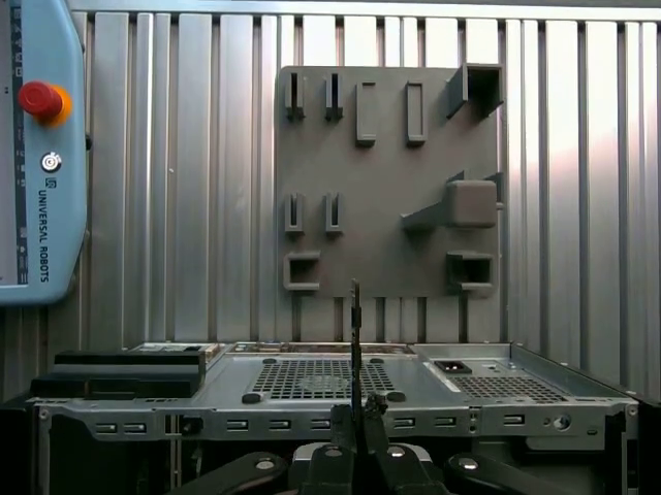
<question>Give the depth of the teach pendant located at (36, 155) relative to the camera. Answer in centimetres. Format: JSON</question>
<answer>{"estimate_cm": 34.7}</answer>
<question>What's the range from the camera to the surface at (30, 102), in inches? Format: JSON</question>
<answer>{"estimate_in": 12.9}</answer>
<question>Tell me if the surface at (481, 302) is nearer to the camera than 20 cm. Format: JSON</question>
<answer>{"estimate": false}</answer>
